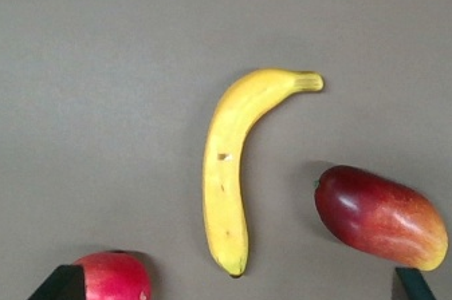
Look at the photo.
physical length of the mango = 118 millimetres
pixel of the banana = (232, 166)
